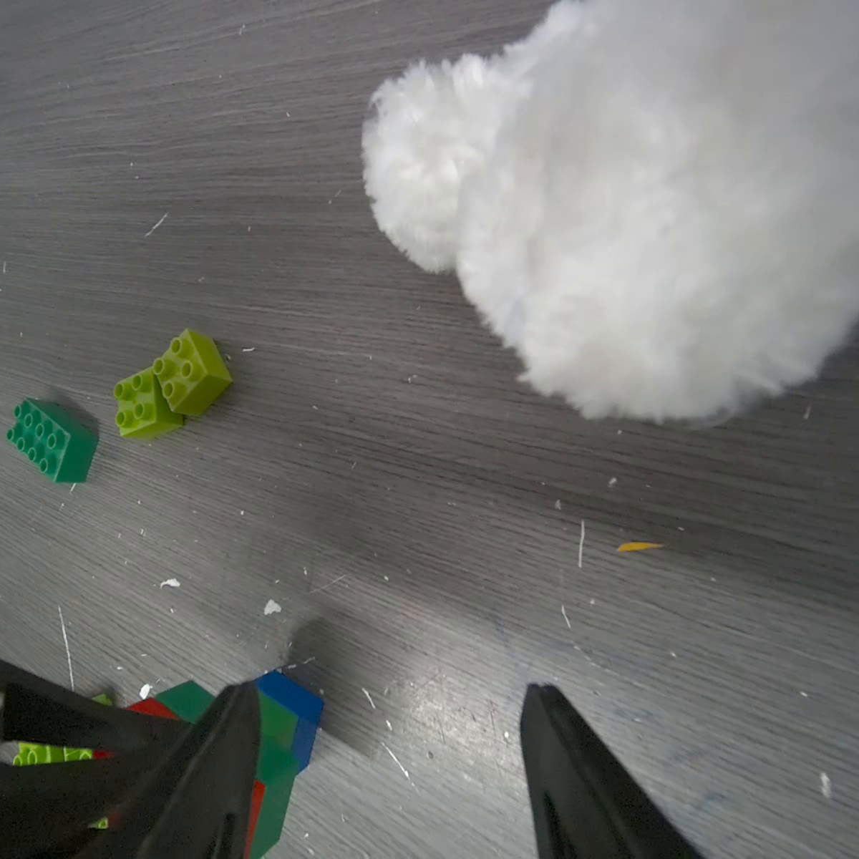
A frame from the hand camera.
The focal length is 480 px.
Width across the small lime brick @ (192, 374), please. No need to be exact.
38 mm.
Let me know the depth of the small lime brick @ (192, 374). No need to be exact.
258 mm.
